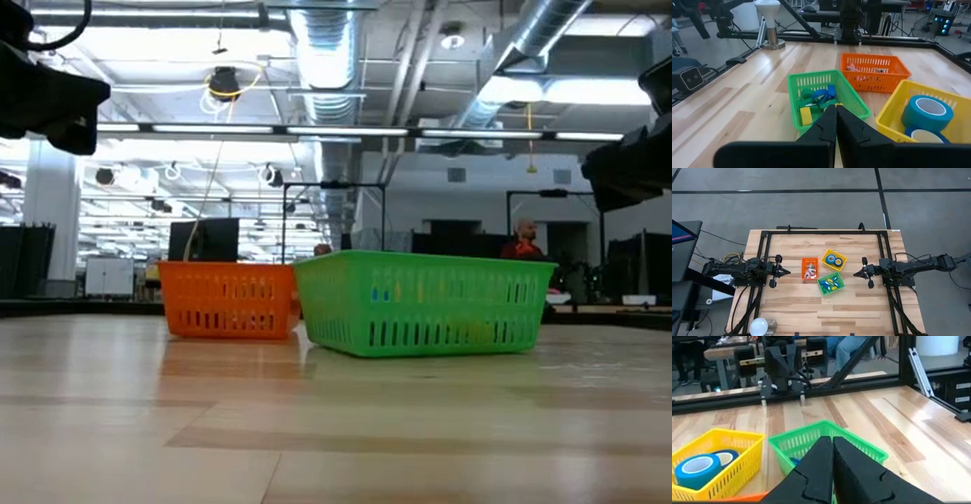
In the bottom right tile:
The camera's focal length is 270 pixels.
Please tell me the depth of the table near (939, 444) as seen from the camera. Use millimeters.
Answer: 475 millimeters from the camera.
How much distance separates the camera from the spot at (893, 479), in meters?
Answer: I'd estimate 0.071 meters.
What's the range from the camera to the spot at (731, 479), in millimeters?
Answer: 363 millimeters from the camera.
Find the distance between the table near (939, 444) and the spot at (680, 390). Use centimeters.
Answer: Looks like 370.4 centimeters.
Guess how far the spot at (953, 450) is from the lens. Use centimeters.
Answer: 45.5 centimeters, roughly.
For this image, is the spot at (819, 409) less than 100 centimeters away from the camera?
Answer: yep
